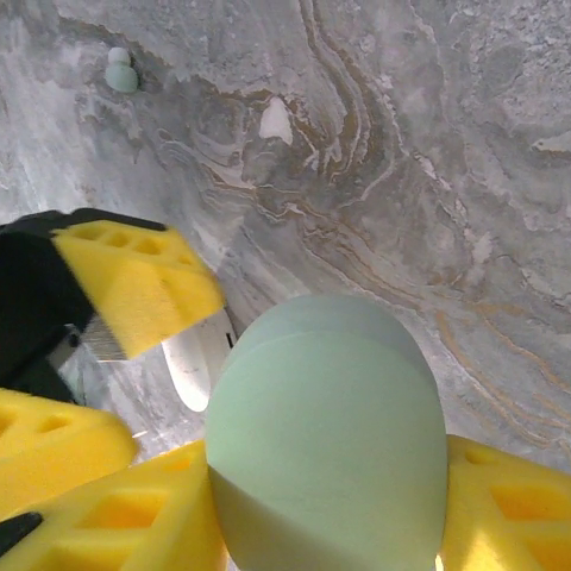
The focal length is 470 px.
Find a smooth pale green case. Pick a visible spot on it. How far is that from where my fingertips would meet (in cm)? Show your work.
Where the fingertips would meet: pixel (329, 462), depth ≈ 9.3 cm
Smooth pale green case: pixel (326, 437), depth ≈ 7.1 cm
Ahead = object depth - fingertip depth = 7.1 - 9.3 = -2.2 cm
Right of the fingertips ≈ -0.1 cm
Down from the fingertips ≈ -1.2 cm
Distance = √(ahead² + right² + down²) = √((-2.2)² + (-0.1)² + (-1.2)²) = 2.5 cm
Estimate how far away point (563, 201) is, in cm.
12.6
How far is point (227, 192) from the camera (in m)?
0.23
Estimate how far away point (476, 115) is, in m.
0.14
